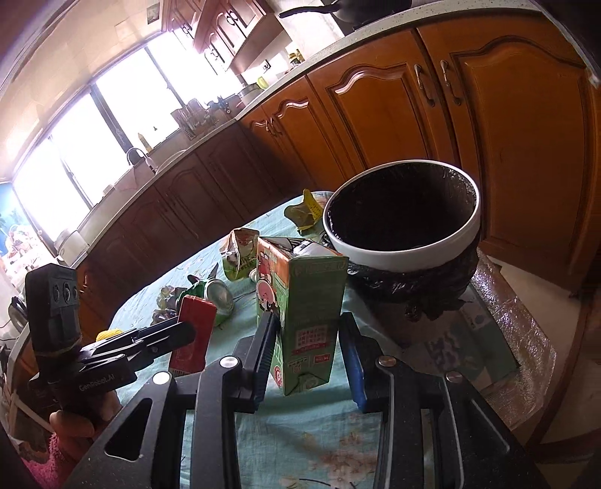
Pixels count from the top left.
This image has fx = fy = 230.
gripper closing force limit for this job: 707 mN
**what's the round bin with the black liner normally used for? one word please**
trash

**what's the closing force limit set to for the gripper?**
the gripper's closing force limit is 707 mN.

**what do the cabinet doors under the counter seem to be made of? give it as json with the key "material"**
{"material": "wood"}

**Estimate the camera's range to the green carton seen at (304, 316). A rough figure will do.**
101 millimeters

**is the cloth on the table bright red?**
no, it's light blue

